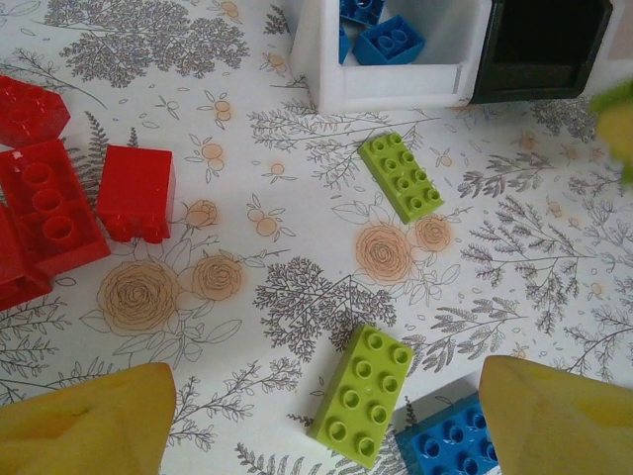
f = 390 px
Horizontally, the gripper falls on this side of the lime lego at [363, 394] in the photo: left
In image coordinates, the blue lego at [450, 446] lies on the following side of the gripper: right.
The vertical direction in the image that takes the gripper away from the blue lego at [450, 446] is up.
